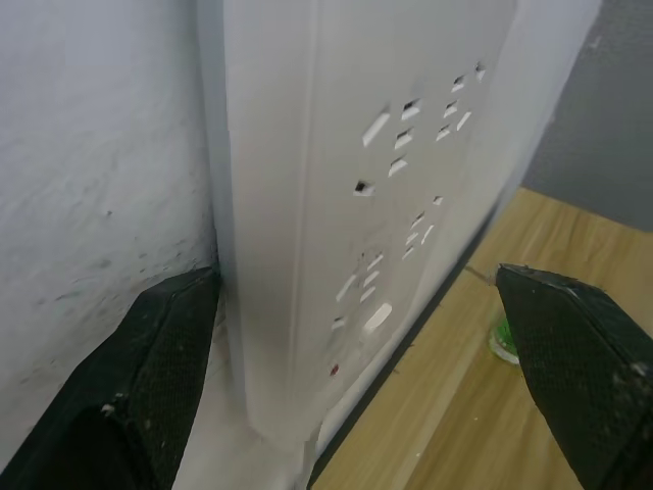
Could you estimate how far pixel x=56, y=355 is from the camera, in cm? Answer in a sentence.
Pixel x=56, y=355 has a depth from the camera of 8.6 cm.
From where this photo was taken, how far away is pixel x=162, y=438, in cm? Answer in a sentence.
Looking through the camera, pixel x=162, y=438 is about 6.6 cm away.
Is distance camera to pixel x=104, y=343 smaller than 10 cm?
yes
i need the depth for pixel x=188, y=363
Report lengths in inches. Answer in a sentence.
Measured from the camera, pixel x=188, y=363 is 3.1 in away.
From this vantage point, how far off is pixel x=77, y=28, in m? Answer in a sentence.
Pixel x=77, y=28 is at a depth of 0.065 m.
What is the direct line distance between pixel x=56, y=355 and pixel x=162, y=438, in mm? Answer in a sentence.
The actual distance between pixel x=56, y=355 and pixel x=162, y=438 is close to 37 mm.
